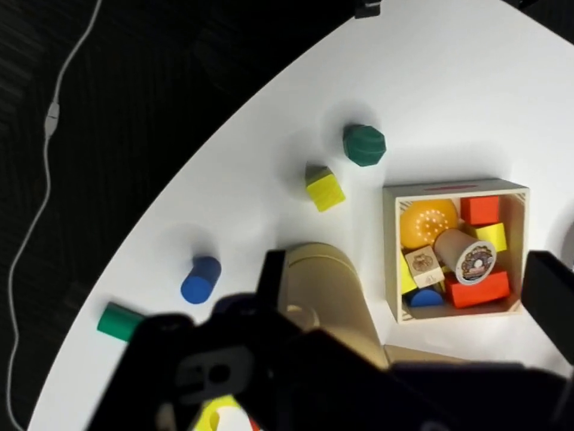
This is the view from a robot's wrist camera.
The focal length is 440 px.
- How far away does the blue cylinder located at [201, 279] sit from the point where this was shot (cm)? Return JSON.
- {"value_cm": 43.2}
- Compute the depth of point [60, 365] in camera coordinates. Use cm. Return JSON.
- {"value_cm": 52.2}
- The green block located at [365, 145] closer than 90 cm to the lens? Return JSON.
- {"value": true}
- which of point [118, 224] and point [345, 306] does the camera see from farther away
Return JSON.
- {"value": "point [118, 224]"}
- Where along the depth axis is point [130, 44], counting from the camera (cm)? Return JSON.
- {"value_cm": 116.5}
